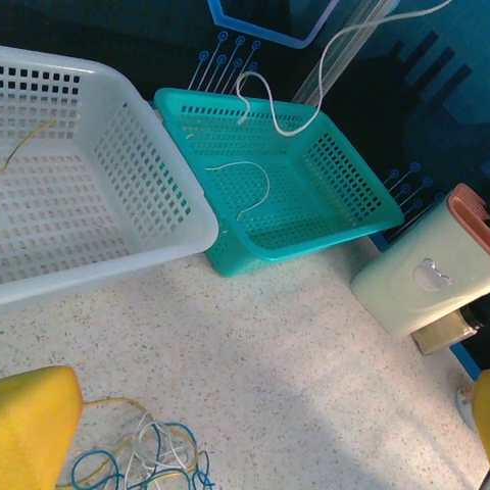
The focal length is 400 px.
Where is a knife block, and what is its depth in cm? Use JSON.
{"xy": [449, 260], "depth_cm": 51.2}
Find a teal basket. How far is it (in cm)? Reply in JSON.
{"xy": [327, 199], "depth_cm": 71.5}
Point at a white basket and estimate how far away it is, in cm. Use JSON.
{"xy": [98, 199], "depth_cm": 46.1}
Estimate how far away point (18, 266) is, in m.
0.366
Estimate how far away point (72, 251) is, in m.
0.405
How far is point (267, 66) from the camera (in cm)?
73.9
